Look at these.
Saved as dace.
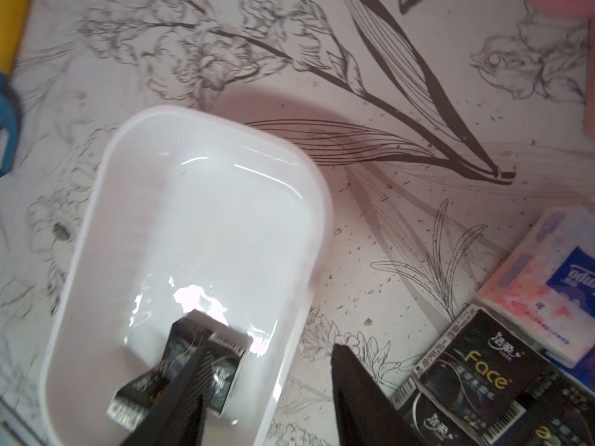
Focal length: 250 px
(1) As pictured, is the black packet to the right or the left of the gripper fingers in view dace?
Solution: Right.
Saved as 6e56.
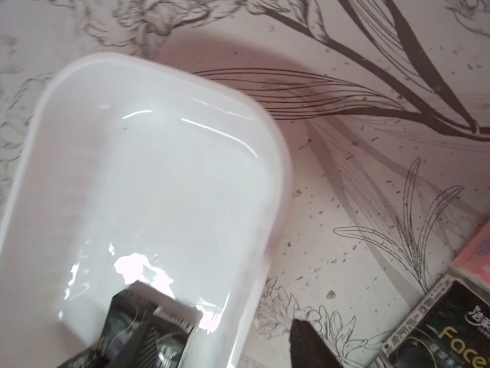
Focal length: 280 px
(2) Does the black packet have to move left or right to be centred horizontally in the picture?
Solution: Left.
